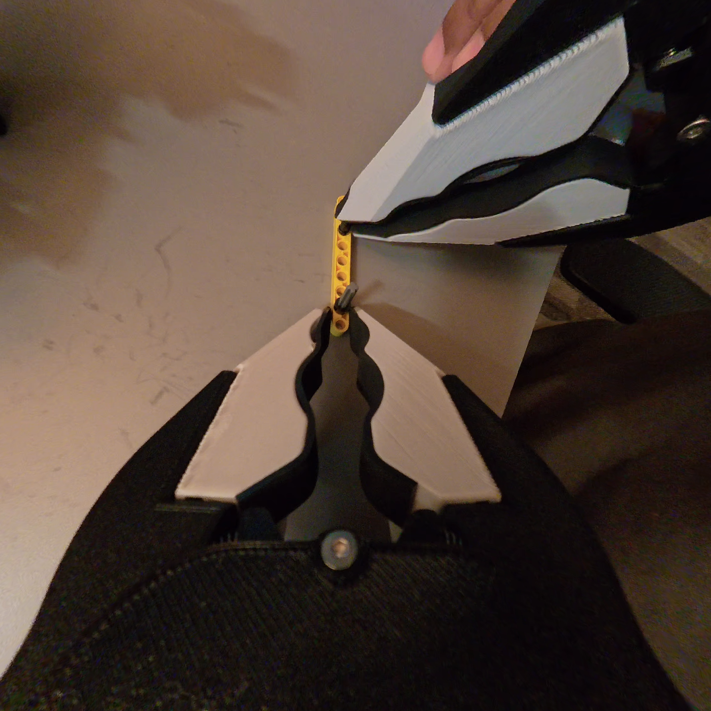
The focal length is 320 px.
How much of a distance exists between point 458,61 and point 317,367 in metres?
0.110

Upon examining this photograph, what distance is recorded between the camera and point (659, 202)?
10.5 cm

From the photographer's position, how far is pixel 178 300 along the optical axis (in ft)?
0.450

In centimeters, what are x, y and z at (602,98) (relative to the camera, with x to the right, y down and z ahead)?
(6.0, -6.3, 7.8)

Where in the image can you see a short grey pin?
(348,295)

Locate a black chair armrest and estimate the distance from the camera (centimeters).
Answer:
(634, 277), 33.5 centimeters

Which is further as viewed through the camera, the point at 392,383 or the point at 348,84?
the point at 348,84

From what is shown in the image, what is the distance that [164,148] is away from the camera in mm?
148

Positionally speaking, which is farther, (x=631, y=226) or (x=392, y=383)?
(x=631, y=226)

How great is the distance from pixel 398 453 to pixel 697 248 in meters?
2.067

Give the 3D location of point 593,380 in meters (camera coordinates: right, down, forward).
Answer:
(0.132, 0.014, 0.184)

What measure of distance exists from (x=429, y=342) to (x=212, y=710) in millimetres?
147

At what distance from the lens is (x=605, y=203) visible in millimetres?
108

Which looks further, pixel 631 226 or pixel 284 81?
pixel 284 81

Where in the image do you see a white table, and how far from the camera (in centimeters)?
(127, 293), 13.2 centimeters

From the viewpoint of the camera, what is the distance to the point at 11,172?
5.05 inches

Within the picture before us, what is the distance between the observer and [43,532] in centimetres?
11.0

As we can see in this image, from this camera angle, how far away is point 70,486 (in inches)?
4.51

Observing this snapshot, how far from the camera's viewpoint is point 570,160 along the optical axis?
0.101m

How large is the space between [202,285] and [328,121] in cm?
11.9
